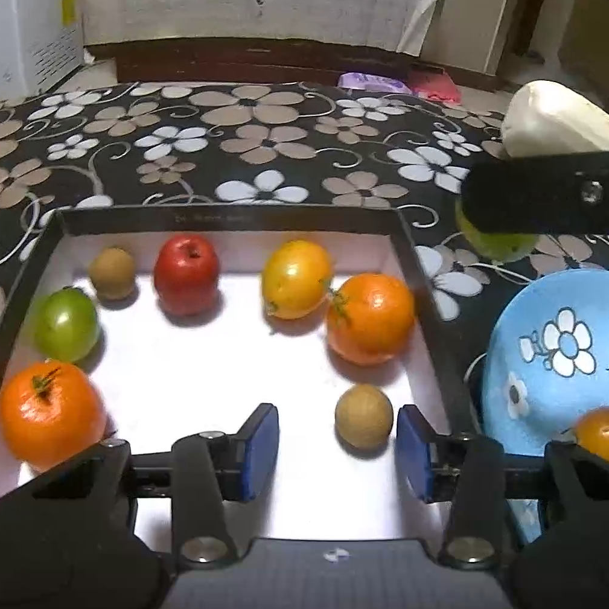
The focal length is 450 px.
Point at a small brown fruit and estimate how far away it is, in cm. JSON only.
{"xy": [364, 411], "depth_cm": 16.0}
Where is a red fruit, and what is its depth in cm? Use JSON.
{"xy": [186, 264], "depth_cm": 18.8}
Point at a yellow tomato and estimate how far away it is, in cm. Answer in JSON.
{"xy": [297, 276], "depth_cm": 19.5}
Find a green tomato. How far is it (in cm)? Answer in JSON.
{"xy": [66, 327], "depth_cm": 16.2}
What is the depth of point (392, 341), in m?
0.18
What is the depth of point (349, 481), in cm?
16.4
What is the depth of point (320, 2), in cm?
132.3
